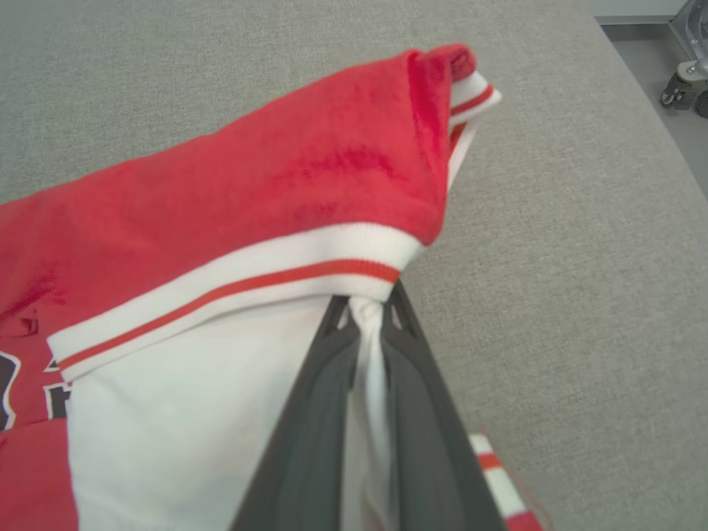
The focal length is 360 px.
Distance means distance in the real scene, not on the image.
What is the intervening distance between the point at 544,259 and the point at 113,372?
213 millimetres

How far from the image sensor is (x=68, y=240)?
16.3 cm

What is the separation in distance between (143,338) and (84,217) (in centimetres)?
5.9

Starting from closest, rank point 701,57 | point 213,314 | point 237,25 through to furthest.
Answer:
point 213,314 → point 237,25 → point 701,57

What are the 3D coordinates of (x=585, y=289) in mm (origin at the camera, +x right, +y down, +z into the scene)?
(122, 13, 183)

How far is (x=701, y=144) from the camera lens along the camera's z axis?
557 mm

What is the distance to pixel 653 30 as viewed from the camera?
0.644 m

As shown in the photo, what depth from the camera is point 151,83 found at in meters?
0.227

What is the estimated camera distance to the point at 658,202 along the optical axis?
7.88 inches

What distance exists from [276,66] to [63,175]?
0.457ft

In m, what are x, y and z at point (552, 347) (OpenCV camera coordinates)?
(0.099, 0.041, 0.174)

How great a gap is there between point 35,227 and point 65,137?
0.257 feet

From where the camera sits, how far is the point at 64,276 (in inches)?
6.56

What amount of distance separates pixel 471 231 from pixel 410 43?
0.462ft

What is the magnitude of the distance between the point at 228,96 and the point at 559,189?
0.205m

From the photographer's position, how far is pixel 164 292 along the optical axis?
15.7 centimetres

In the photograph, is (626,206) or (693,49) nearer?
(626,206)

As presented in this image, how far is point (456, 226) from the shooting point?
19.4 cm

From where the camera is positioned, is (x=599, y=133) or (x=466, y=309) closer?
(x=466, y=309)

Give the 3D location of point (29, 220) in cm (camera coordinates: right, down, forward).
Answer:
(-14.9, -2.1, 16.8)

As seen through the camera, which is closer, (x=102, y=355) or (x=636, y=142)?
(x=102, y=355)

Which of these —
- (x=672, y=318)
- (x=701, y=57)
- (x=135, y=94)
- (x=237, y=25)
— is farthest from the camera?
(x=701, y=57)

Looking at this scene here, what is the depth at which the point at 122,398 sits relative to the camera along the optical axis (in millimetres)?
152
